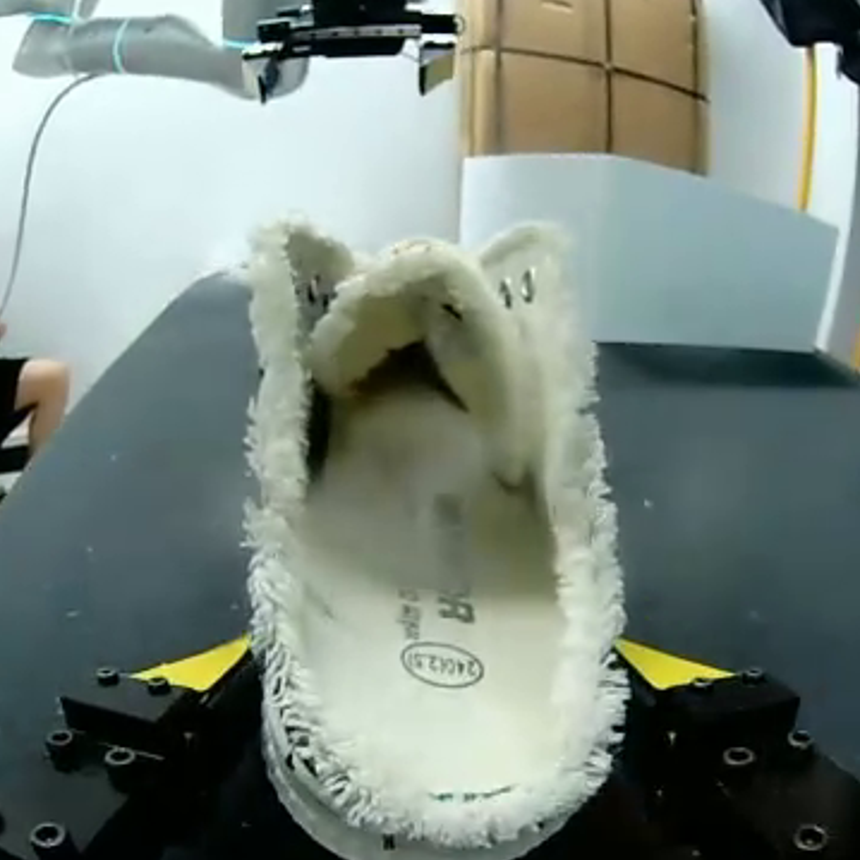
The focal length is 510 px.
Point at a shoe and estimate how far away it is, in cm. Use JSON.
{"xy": [430, 518], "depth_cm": 13.2}
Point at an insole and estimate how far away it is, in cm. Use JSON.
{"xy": [430, 626], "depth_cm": 10.8}
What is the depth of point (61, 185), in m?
1.089
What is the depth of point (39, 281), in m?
1.227
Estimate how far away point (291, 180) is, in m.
1.260
